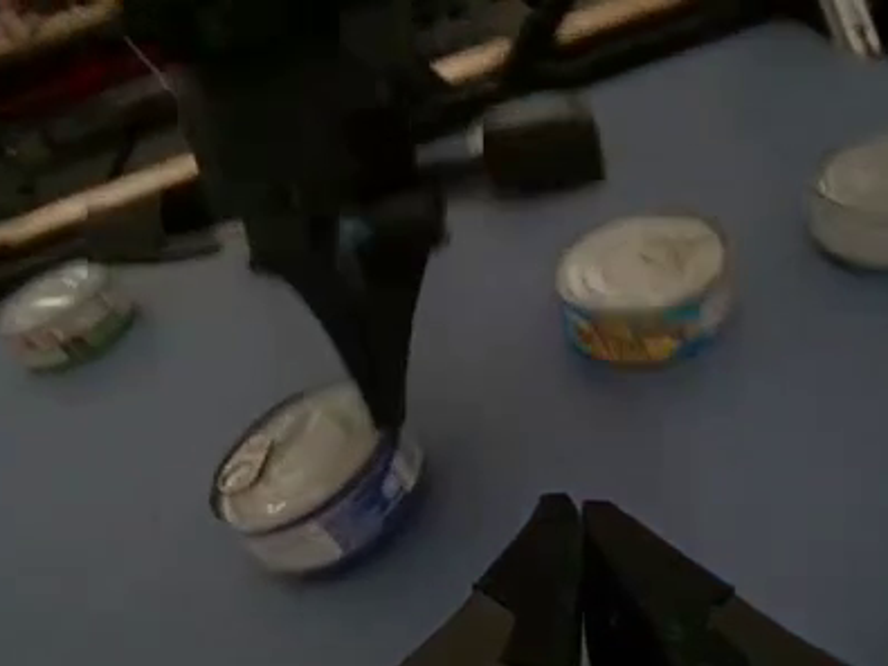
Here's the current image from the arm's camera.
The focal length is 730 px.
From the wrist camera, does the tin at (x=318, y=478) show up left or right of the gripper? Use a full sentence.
In the photo, the tin at (x=318, y=478) is found to the left of the gripper.

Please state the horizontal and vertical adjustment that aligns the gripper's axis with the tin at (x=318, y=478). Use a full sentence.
The sideways and vertical offset from the gripper's axis to the tin at (x=318, y=478) is 91 millimetres left and 66 millimetres down.

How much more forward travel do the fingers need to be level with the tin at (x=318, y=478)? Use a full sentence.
Counting only the direction the gripper points, the tin at (x=318, y=478) is ahead of the jaw tips by 162 millimetres.

